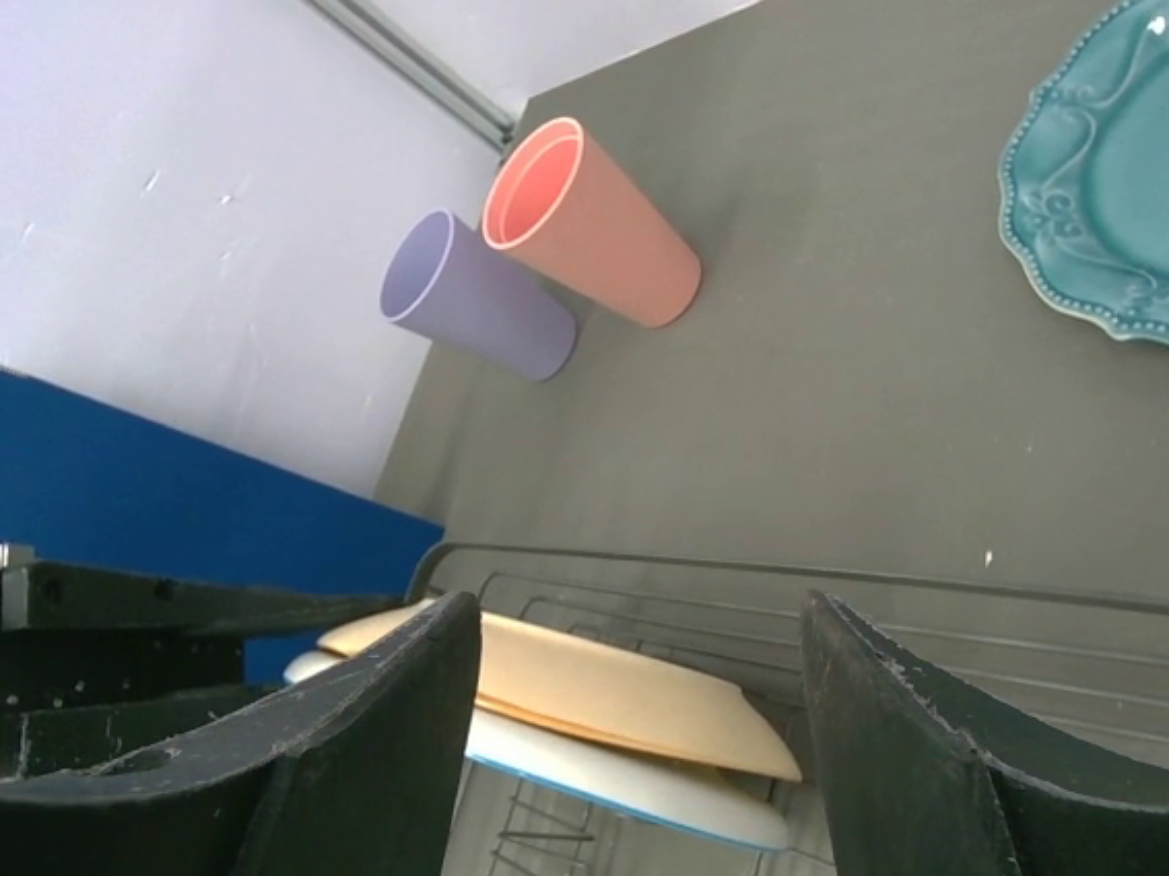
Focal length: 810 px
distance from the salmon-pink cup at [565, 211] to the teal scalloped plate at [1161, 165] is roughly 11.4 in
